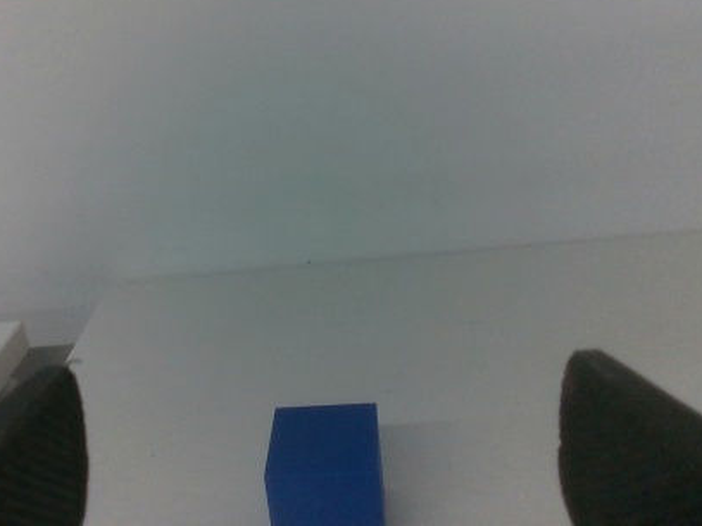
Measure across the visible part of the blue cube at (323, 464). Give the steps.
True size ≈ 5.0 cm
Edge pixels: (266, 464), (380, 464)
Size in the image = 380 − 266 = 114 px
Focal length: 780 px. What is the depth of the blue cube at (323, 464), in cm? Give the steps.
Distance = focal length × true size / size in the image = 780 × 5.0 / 114 = 34.2 cm
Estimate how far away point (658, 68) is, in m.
0.581
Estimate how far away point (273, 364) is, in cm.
51.7
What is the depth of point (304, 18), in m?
0.574
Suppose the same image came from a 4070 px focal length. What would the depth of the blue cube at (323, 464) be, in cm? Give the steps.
Distance = focal length × true size / size in the image = 4070 × 5.0 / 114 = 178.5 cm
